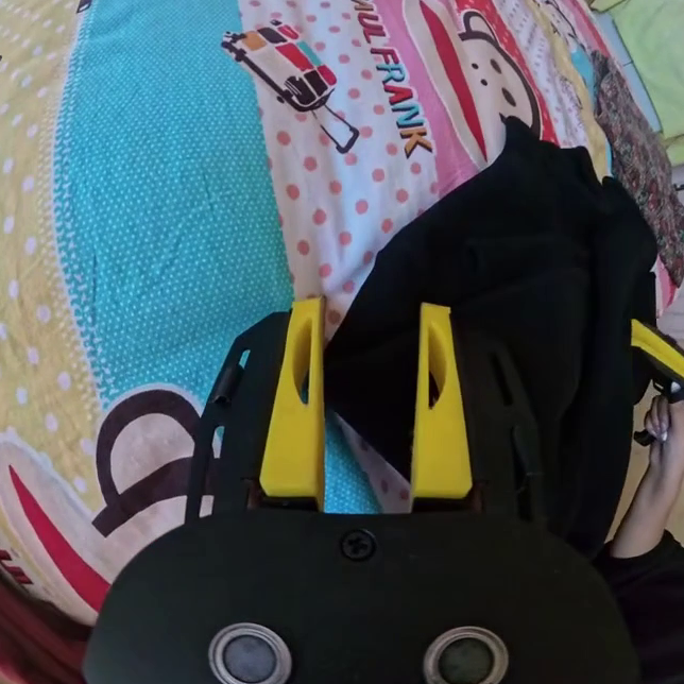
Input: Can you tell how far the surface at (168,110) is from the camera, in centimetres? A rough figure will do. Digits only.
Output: 11
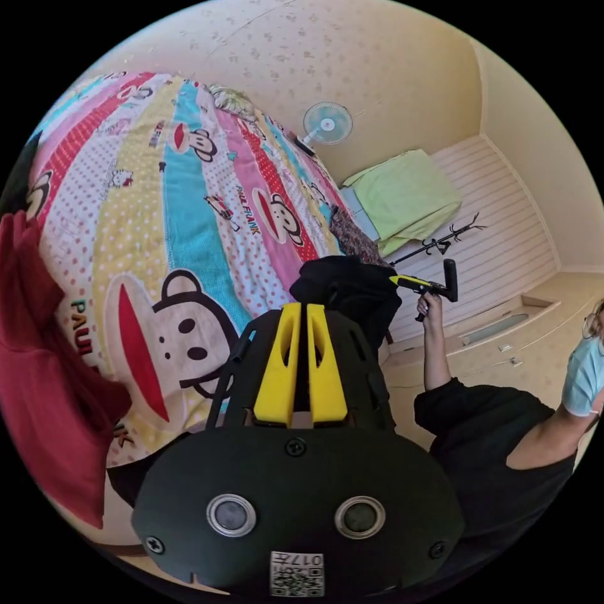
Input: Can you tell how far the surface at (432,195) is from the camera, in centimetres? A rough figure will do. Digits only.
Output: 153
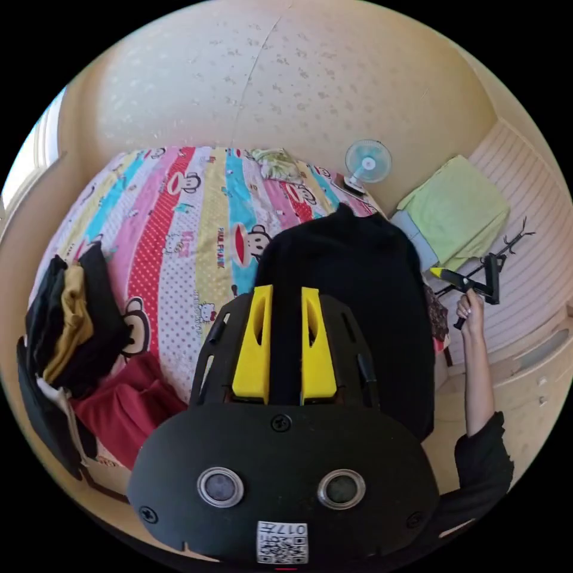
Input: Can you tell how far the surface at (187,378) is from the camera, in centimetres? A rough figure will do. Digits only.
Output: 32
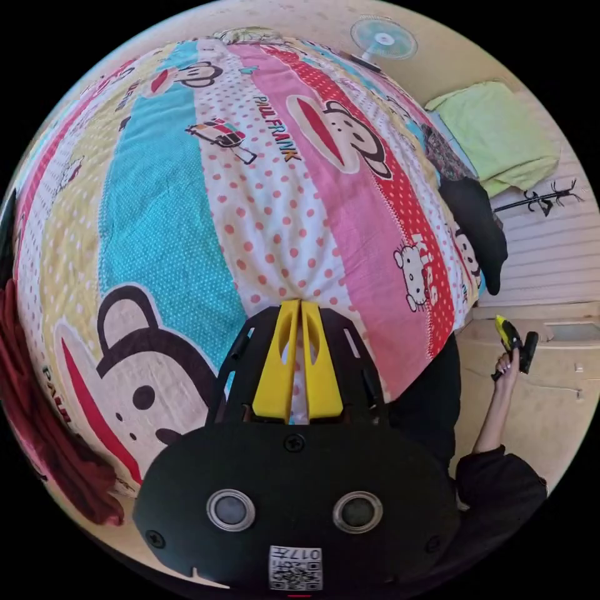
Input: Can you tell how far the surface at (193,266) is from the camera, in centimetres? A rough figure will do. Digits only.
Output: 12
